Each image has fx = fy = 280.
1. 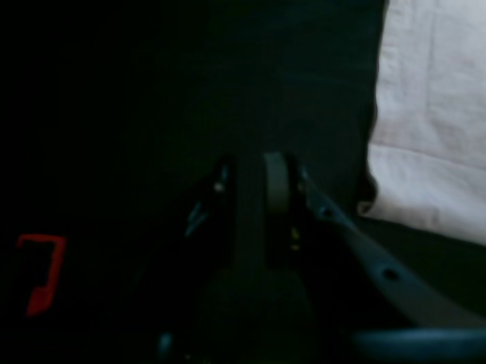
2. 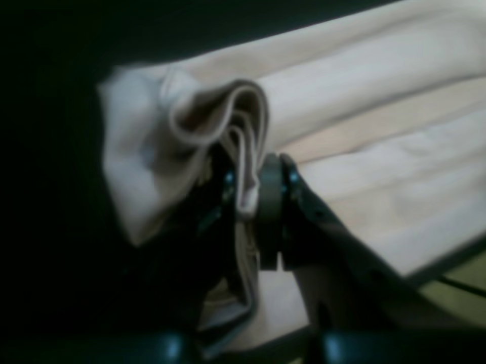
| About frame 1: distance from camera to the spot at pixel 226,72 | 247 mm |
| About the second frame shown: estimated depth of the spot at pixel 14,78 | 148 mm |
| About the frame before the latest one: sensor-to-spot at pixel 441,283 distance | 198 mm |
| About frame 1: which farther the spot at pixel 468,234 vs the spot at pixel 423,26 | the spot at pixel 423,26 |
